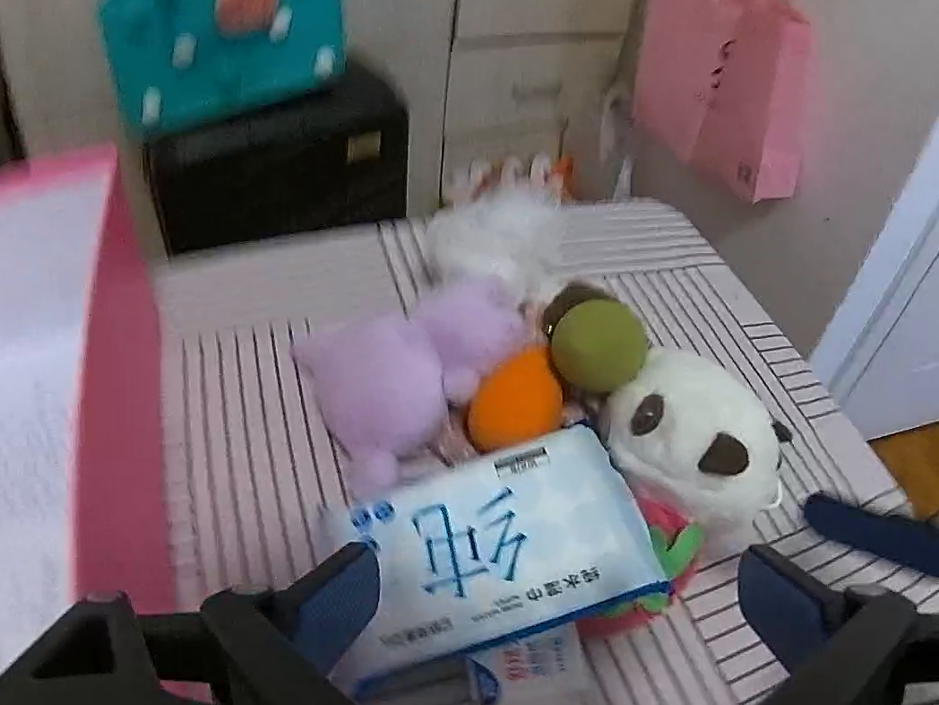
Q1. Which would be the incorrect pick if the instruction was 'take the one on the right in this view', the blue-white tissue pack or the panda plush at pixel 695,446?
[A] the panda plush [B] the blue-white tissue pack
A1. B

Q2. If the left half of the photo were blacked out, could you still see the panda plush at pixel 695,446?
[A] yes [B] no
A2. A

Q3. If the image is read out row by row starting from the top, is the blue-white tissue pack reached before the green ball at pixel 598,343?
[A] no [B] yes
A3. A

Q4. The gripper is over the green ball at pixel 598,343 and must go to the purple plush at pixel 404,374. Which way across the image should it move, right or left?
[A] right [B] left
A4. B

Q5. Would the purple plush at pixel 404,374 have to move leftward in the image to sit directly above or below the green ball at pixel 598,343?
[A] yes [B] no
A5. B

